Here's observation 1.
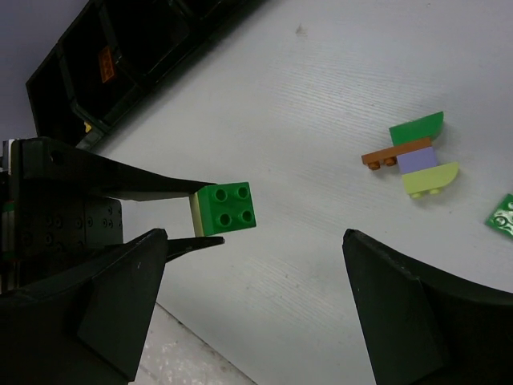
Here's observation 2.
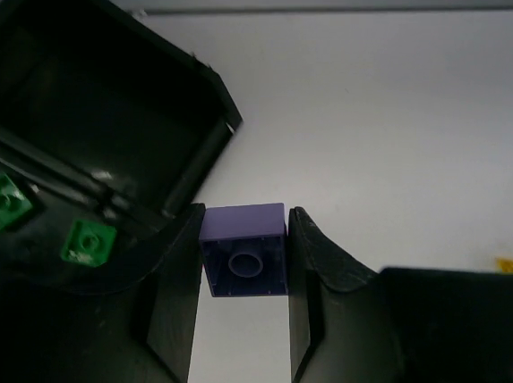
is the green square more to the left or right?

left

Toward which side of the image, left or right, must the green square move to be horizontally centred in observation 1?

left

